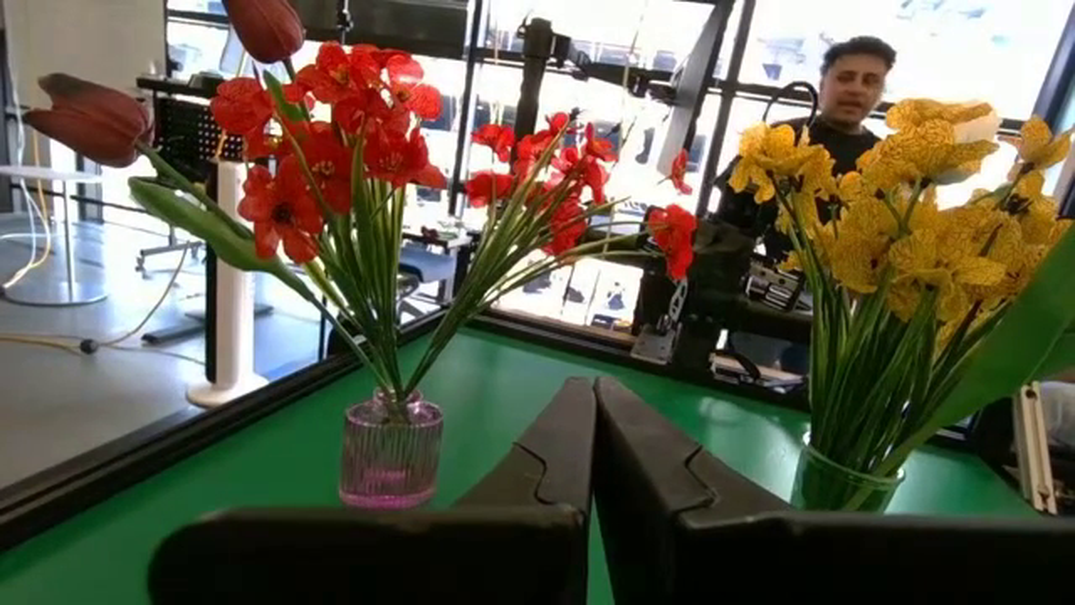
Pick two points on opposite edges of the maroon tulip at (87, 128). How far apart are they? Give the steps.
True size ≈ 3.3 cm
Opposite edges: (78, 151), (104, 87)
Size in pixels = √((104 - 78)² + (151 - 87)²) = 69 px
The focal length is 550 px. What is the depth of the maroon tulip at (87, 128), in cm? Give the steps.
Distance = focal length × true size / size in pixels = 550 × 3.3 / 69 = 26.3 cm
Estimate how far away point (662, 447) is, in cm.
7.4
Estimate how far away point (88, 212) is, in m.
3.73
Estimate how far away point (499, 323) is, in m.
0.83
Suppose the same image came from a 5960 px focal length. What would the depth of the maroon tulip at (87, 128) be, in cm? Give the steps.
Distance = focal length × true size / size in pixels = 5960 × 3.3 / 69 = 285.0 cm
